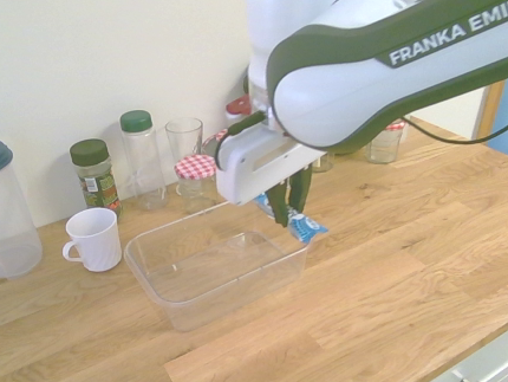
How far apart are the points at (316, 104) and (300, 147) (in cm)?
20.9
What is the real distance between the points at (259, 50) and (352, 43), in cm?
15.5
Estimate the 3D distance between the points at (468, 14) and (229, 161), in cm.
27.5
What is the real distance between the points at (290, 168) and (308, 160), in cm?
3.2
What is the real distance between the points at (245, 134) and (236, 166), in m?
0.04
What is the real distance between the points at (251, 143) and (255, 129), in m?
0.02
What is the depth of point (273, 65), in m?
0.35
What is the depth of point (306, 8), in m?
0.40
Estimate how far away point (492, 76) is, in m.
0.27
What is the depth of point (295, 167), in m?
0.56
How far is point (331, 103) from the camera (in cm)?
32.6
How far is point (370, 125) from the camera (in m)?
0.33
